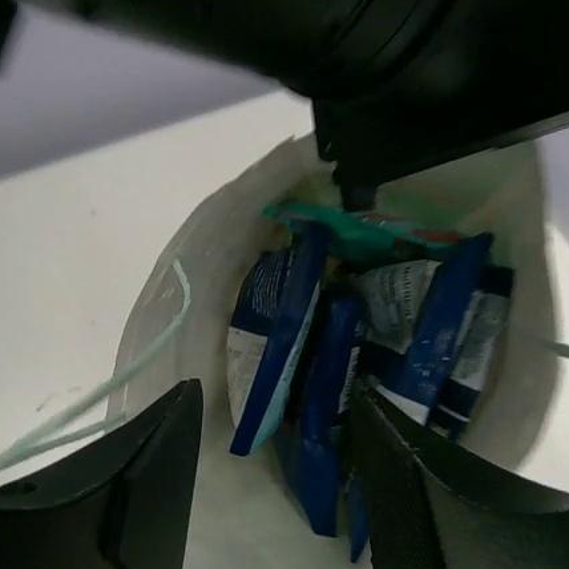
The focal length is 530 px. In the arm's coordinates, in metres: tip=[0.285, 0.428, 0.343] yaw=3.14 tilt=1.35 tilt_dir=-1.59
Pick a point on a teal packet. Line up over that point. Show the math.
Teal packet: pixel (360, 233)
Going straight down, the gripper lands at: (242, 514)
Offset right in the picture ≈ 0.055 m
Offset up in the picture ≈ 0.120 m
Picture right, in the arm's axes = (cos(yaw), sin(yaw)) = (cos(3.14), sin(3.14)) = (-1.000, 0.002)
Picture up, in the arm's axes = (-sin(yaw), cos(yaw)) = (-0.002, -1.000)
Move = offset right * picture right + offset up * picture up = 0.055 * (-1.000, 0.002) + 0.120 * (-0.002, -1.000) = (-0.055, -0.120) m
New position = tip + move = (0.285, 0.428) + (-0.055, -0.120) = (0.230, 0.308) m
Distance to move = sqrt((-0.055)^2 + (-0.120)^2) = 0.132 m
Already lined up (within 0.02 m)? 0.132 >= 0.02, so no
